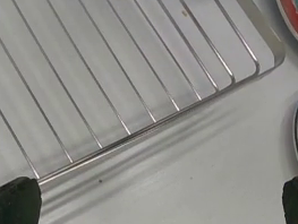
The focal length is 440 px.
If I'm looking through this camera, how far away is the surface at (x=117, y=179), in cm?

Depth: 39.0 cm.

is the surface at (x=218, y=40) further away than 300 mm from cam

yes

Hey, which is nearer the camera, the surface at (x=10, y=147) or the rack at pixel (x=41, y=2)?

It looks like the surface at (x=10, y=147) is nearer.

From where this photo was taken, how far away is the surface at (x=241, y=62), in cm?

Close to 52.2 cm.

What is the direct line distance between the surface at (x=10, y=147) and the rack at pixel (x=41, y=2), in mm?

It comes to 155 mm.

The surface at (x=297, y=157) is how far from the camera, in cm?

46.1 cm from the camera.

